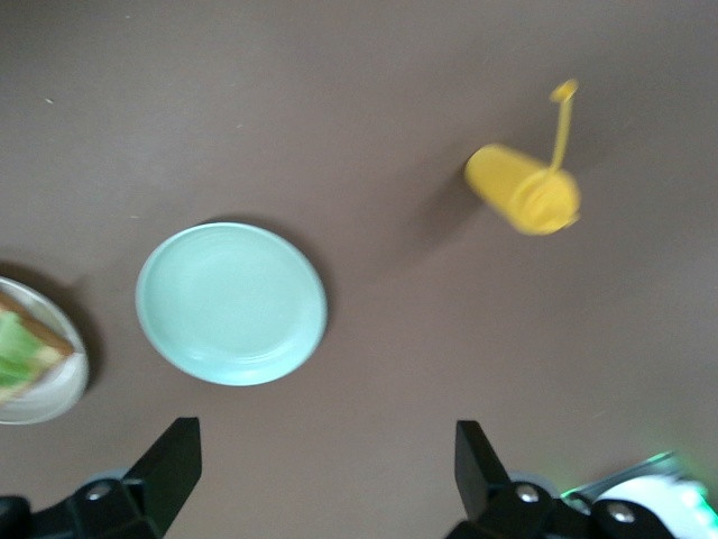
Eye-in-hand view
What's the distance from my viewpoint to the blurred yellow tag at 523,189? Roughly 32.3 cm from the viewpoint.
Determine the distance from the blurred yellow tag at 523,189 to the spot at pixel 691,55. Around 25.7 cm.
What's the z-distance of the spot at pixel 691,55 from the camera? It's roughly 41.1 cm from the lens.
